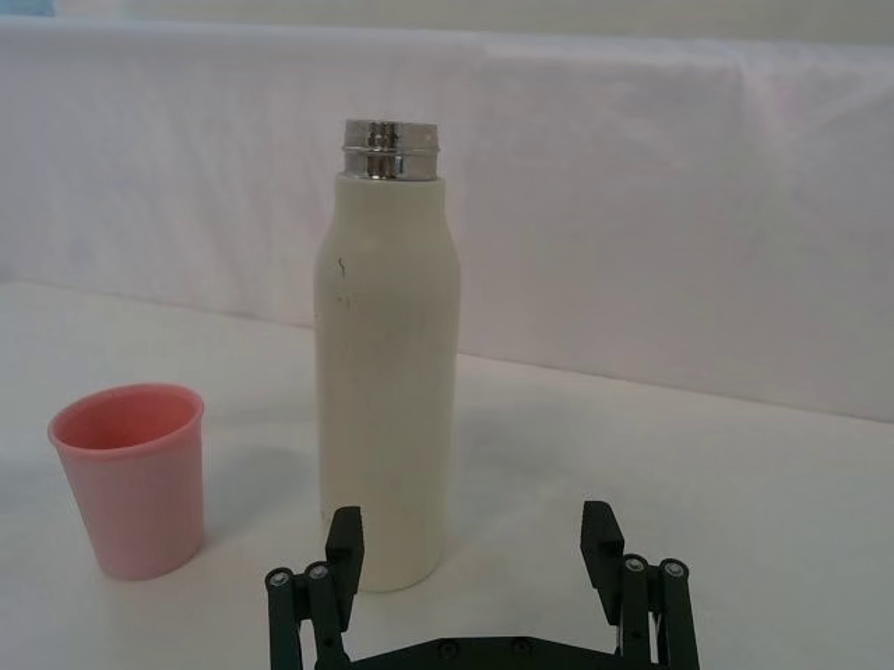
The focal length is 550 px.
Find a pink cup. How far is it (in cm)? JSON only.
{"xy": [132, 479], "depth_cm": 25.0}
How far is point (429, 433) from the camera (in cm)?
25.3
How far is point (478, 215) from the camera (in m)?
0.513
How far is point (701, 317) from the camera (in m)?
0.496
